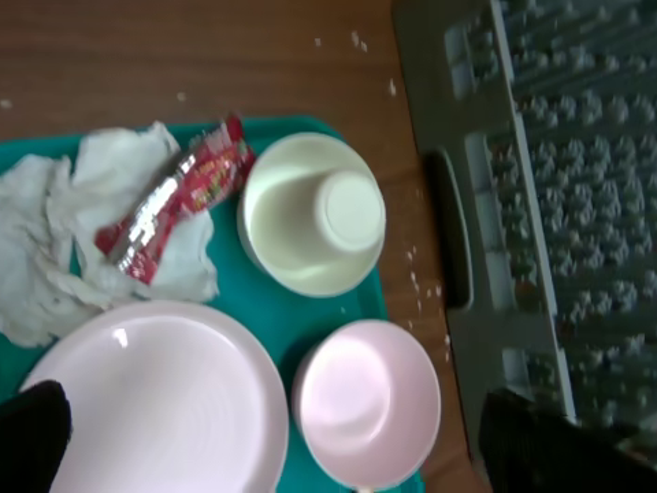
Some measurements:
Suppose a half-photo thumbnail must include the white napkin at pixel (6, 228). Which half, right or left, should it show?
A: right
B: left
B
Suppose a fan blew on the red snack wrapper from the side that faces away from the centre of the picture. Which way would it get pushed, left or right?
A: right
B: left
A
